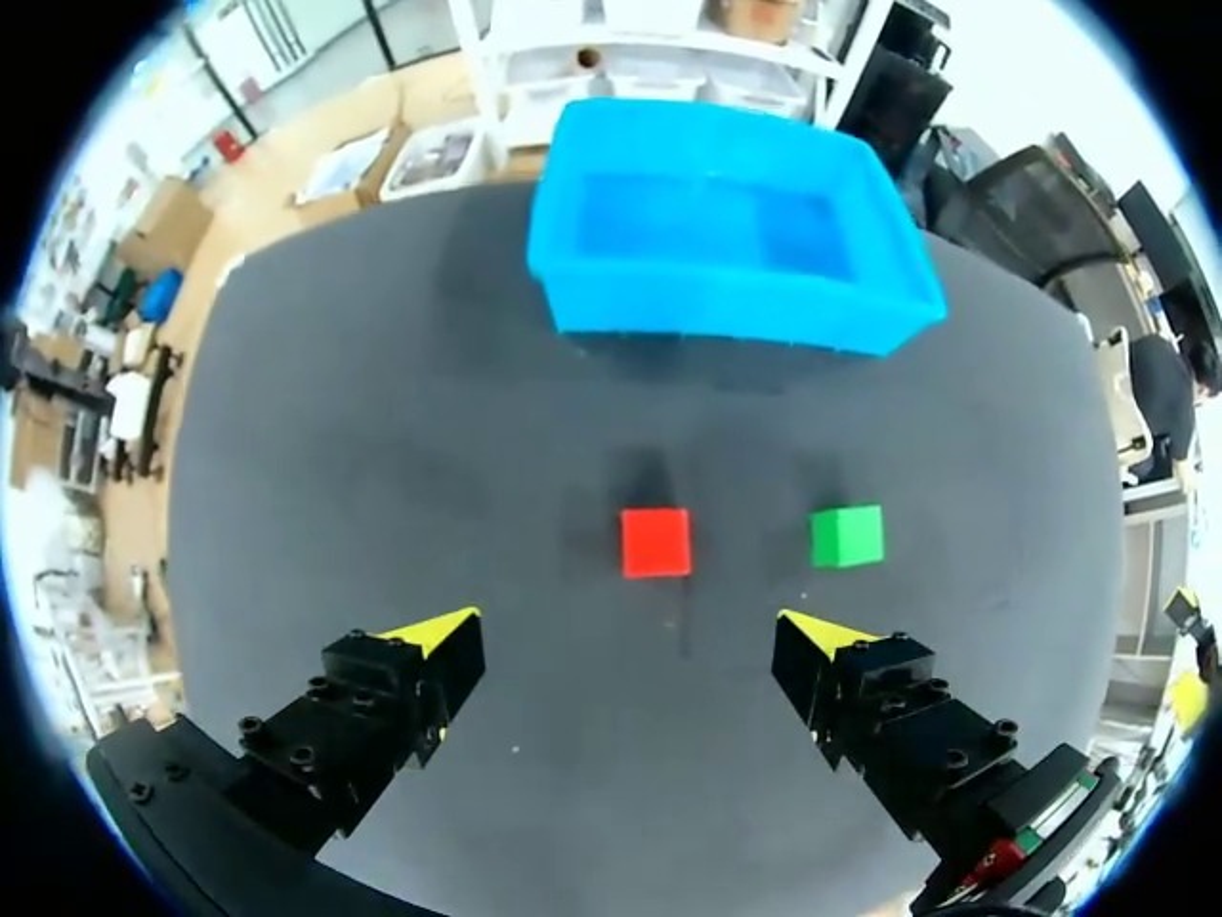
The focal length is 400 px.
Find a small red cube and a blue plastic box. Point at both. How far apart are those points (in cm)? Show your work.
Small red cube: pixel (655, 533), depth ≈ 18.0 cm
Blue plastic box: pixel (690, 218), depth ≈ 24.6 cm
Offset in the image plane ≈ 21.0 cm
Depth offset = 24.6 - 18.0 = 6.6 cm
Straight-line distance = √(offset in the image plane² + depth offset²) = √(21.0² + 6.6²) = 22.0 cm
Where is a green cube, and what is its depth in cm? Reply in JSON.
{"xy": [846, 535], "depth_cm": 18.3}
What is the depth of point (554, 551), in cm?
20.4
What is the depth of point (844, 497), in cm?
21.5
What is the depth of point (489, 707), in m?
0.188
